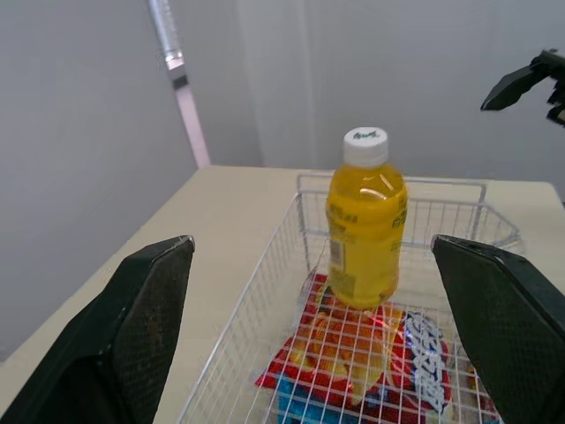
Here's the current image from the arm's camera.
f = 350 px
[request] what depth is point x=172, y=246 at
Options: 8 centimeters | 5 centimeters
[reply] 8 centimeters
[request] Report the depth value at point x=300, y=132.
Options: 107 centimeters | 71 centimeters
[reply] 107 centimeters
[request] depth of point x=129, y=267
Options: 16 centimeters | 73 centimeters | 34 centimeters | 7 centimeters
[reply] 7 centimeters
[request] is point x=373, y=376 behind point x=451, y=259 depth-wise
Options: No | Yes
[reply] Yes
